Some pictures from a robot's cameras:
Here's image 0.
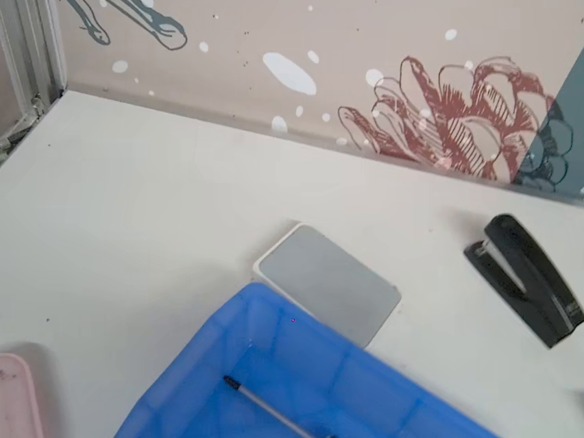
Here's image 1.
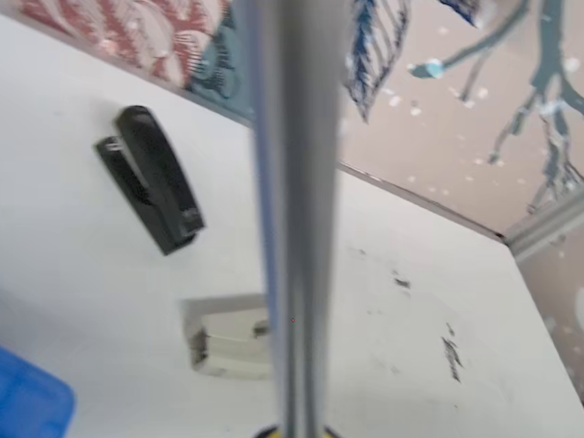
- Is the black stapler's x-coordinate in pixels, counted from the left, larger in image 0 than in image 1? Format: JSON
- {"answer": "yes"}
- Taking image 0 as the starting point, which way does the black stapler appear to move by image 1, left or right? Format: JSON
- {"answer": "left"}
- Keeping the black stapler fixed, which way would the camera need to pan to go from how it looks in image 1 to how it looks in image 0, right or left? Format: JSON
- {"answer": "left"}
